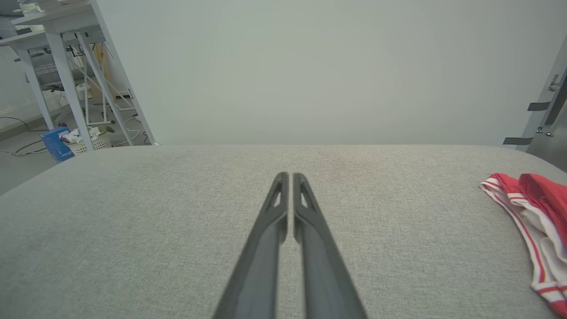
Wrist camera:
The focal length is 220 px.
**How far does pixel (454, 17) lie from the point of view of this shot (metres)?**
0.445 metres.

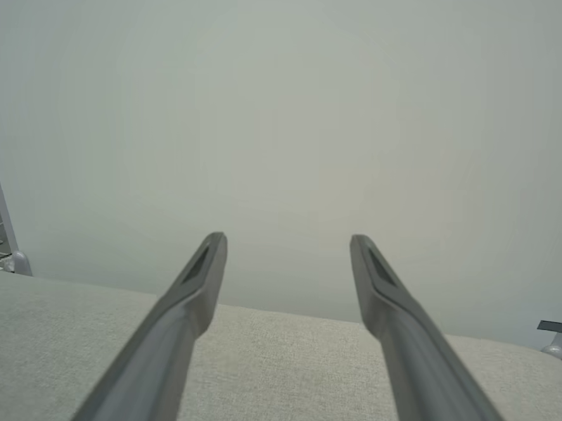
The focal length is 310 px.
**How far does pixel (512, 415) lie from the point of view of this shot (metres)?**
0.289 metres.

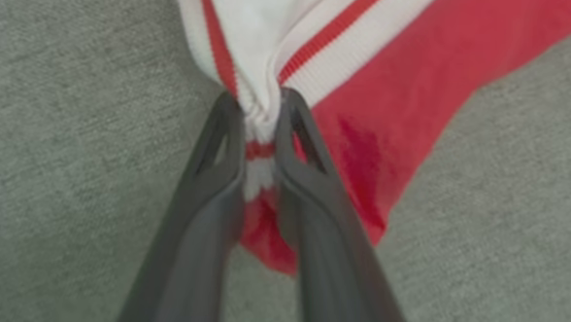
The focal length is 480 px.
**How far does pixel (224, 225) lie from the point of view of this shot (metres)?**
0.076 metres.

